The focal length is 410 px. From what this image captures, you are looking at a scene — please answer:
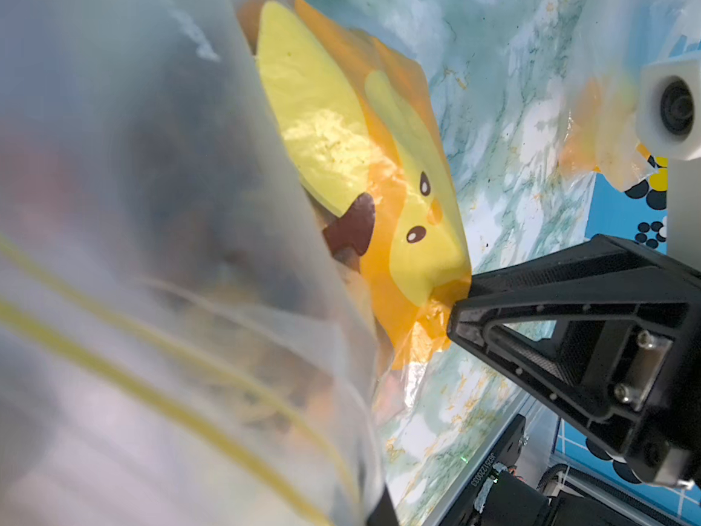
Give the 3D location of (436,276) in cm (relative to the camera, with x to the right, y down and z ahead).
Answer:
(3.3, 0.5, 15.5)

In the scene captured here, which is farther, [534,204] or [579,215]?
[579,215]

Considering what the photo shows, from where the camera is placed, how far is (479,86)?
249 mm

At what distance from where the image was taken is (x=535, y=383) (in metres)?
0.165

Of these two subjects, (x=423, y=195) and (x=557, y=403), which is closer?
(x=423, y=195)

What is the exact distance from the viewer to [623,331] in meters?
0.146

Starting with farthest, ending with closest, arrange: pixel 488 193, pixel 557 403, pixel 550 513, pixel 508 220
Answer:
pixel 550 513, pixel 508 220, pixel 488 193, pixel 557 403

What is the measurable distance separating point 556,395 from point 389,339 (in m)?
0.072

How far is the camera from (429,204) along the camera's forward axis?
0.467 ft

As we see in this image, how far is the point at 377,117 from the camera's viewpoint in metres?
0.125

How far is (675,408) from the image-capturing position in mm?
146

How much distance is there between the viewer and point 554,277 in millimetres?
173

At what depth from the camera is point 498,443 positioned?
48.2 cm

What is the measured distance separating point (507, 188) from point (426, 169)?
0.204 m

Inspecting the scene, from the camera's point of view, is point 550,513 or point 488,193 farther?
point 550,513

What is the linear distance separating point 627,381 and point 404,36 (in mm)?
164

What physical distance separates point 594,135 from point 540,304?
0.264 metres

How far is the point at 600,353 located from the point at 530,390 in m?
0.029

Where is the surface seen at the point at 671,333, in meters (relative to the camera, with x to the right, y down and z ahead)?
(0.108, 0.022, 0.136)

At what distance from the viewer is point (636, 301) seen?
13.8cm

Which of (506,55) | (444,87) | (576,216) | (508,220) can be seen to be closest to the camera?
(444,87)

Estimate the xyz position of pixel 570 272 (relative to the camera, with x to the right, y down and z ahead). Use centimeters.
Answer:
(9.4, 0.4, 17.3)

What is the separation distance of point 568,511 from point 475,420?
0.433 ft
